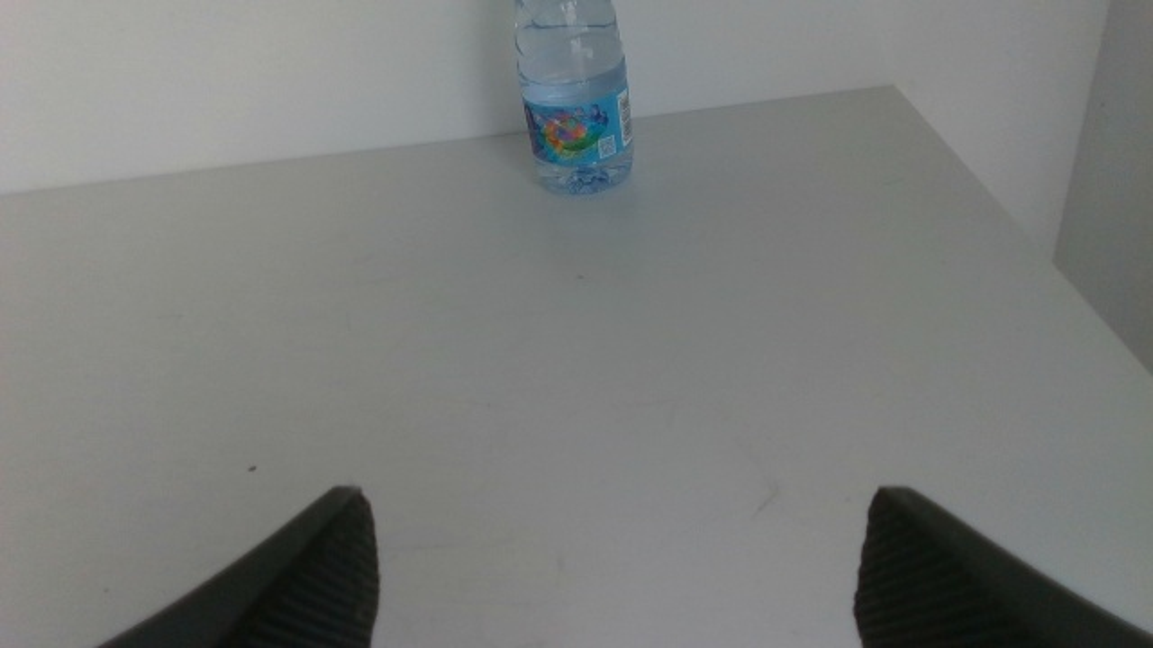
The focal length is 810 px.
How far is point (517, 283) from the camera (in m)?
0.444
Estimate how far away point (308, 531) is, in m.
0.098
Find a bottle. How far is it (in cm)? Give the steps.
Location: (570, 54)
Opposite edges: (523, 100), (627, 88)
Size in the image = √((627 - 523)² + (100 - 88)²) = 105 px
Physical size ≈ 6.3 cm
Depth = focal length × physical size / size in the image = 810 × 6.3 / 105 = 48.6 cm
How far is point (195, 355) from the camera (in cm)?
42.4
